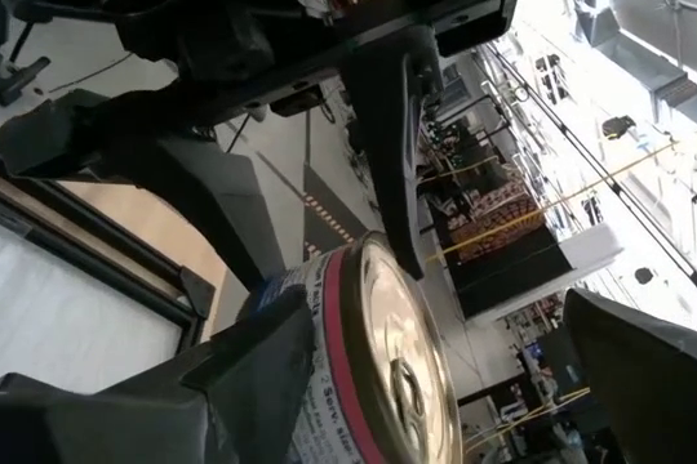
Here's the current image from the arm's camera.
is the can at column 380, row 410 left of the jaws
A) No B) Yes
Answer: B
